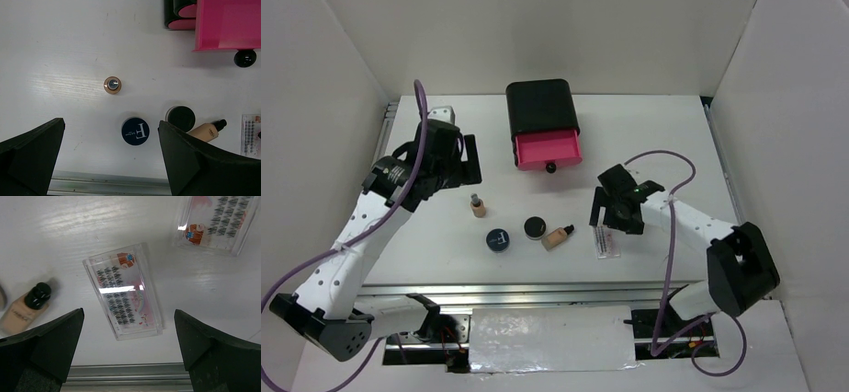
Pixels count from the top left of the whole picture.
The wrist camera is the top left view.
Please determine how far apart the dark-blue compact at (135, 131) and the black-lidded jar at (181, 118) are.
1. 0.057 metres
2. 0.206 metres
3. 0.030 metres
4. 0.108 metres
4
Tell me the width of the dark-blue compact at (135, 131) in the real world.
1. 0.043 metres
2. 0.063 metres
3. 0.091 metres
2
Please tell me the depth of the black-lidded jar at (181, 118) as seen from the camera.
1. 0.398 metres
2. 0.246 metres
1
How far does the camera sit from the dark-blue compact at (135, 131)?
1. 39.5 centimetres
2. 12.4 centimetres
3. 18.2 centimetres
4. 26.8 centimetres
1
